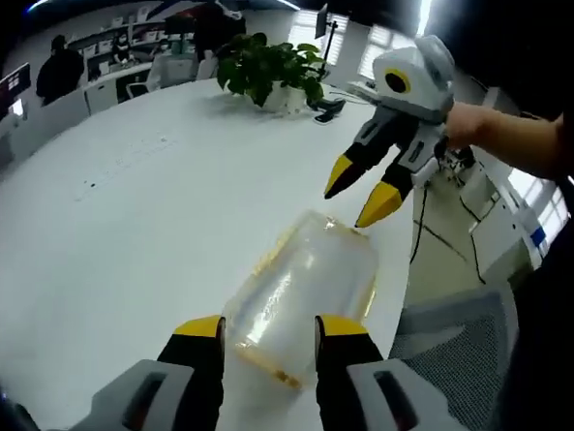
(1) Which would the camera see as farther away: point (x=208, y=167) or point (x=443, y=187)?
Solution: point (x=443, y=187)
(2) For this image, determine the depth of point (x=400, y=354). Use m.
Solution: 0.214
(3) I'm trying to figure out if point (x=131, y=281) or point (x=368, y=87) is closer to the camera. Which?
Solution: point (x=131, y=281)
(4) How far back from the lens is point (x=202, y=274) (m)?
Solution: 0.233
(5) What's the distance from my viewpoint to point (x=172, y=107) (m)?
Solution: 0.585
(6) Distance from point (x=172, y=107) to point (x=368, y=87) (m)?
Solution: 4.286
(7) how far is point (x=202, y=274) from point (x=208, y=167) in real life
Use m.
Solution: 0.229
